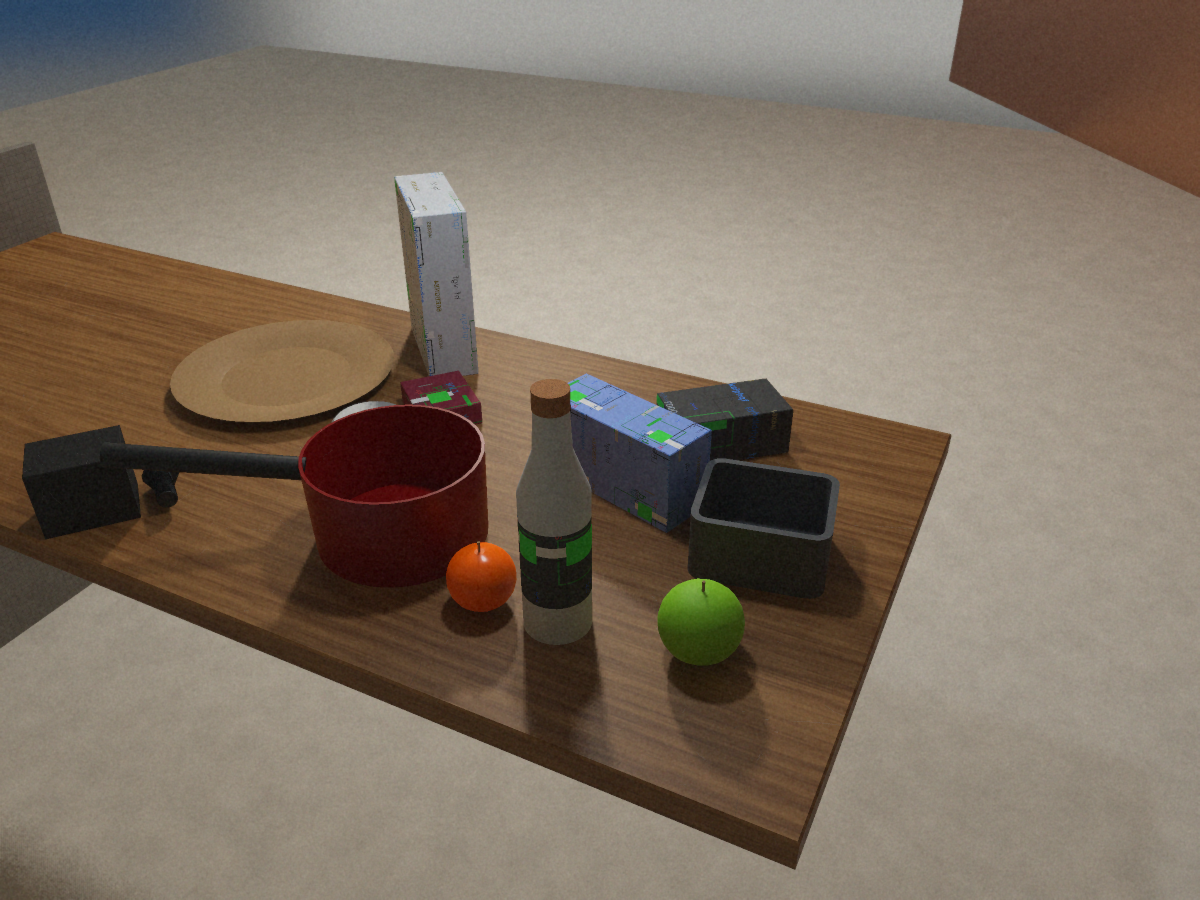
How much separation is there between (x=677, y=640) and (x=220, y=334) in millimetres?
854

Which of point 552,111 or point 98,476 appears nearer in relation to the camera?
point 98,476

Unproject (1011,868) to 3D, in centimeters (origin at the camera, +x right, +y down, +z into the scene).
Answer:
(58.0, 59.0, 139.5)

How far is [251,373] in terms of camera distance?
123.6cm

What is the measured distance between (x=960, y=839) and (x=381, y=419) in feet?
3.442

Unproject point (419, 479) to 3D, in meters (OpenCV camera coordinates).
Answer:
(-0.188, 0.031, 1.031)

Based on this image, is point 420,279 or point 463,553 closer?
point 463,553

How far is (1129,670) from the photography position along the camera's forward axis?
171.6 cm

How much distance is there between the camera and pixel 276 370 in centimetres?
124.2

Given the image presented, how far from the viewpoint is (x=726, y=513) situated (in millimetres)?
983

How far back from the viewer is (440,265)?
115.3cm

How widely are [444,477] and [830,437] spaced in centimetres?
43.2

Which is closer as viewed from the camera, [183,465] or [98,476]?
[183,465]

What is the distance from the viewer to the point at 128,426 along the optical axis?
113.7 centimetres

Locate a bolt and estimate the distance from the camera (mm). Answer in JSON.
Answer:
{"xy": [162, 486], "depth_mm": 993}

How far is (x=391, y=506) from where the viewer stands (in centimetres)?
84.8

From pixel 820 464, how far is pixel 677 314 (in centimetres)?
191.8

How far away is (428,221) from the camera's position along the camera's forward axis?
1121mm
